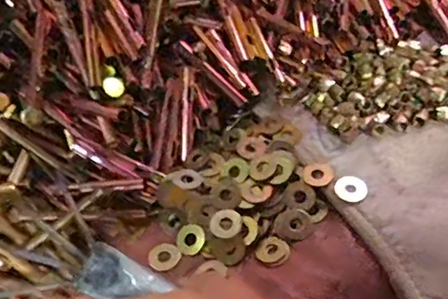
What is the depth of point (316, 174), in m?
0.44
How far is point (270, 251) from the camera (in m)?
0.41
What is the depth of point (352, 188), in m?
0.42
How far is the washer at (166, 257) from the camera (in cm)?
41.9
